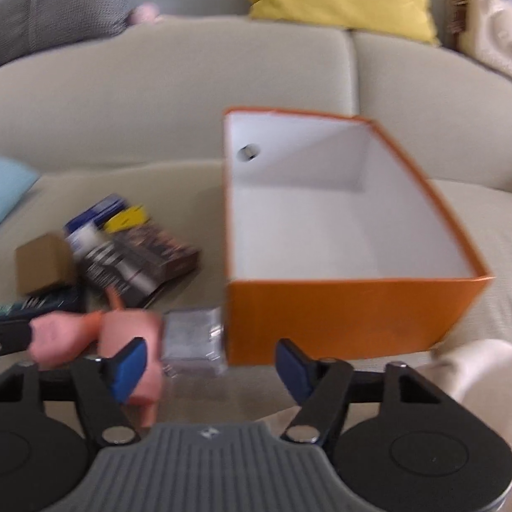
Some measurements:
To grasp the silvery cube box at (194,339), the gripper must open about 4.6cm.
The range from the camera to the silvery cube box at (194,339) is 22.6cm.
